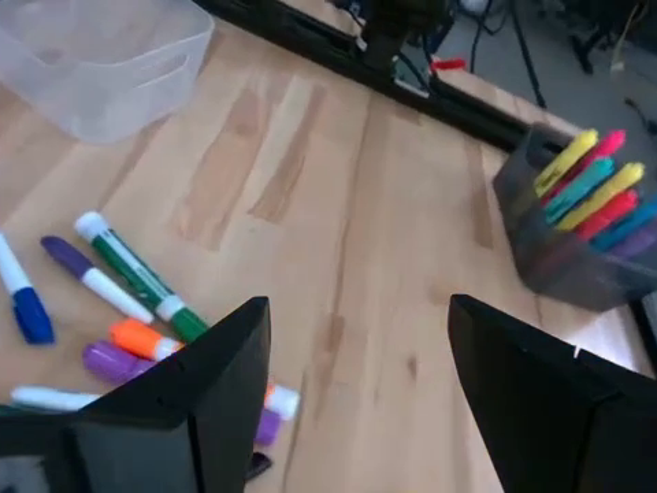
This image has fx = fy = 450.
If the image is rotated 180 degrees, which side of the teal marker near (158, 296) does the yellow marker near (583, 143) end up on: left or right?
Left
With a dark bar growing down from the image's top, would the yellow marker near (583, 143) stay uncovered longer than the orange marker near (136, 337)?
No
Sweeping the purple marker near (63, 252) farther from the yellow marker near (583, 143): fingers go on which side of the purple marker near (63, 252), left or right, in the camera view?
Right
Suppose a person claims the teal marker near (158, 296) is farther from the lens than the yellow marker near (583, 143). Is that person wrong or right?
Wrong
